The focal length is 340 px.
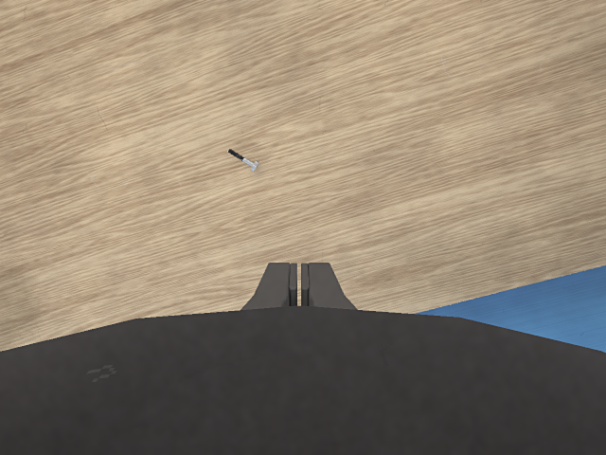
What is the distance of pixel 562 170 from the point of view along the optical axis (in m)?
0.359

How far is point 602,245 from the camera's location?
388mm

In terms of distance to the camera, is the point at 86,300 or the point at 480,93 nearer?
the point at 480,93

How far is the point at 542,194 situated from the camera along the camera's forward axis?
1.207ft

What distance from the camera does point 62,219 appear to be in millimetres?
379

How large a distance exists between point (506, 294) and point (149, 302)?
59.0 centimetres

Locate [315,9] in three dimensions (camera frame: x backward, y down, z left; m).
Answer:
(-0.308, -0.200, -0.012)

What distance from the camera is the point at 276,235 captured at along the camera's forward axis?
385 millimetres

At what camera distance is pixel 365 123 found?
34.3 cm

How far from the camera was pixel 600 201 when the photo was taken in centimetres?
37.0

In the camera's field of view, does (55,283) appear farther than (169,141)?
Yes

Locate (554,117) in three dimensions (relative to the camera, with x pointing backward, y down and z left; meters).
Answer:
(-0.340, -0.112, -0.255)

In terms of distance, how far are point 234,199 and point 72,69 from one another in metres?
0.197

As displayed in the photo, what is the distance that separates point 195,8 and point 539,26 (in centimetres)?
31.9

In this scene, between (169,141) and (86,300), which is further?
(86,300)

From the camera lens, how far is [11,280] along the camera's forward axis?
406 mm

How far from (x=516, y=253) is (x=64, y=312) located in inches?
21.85
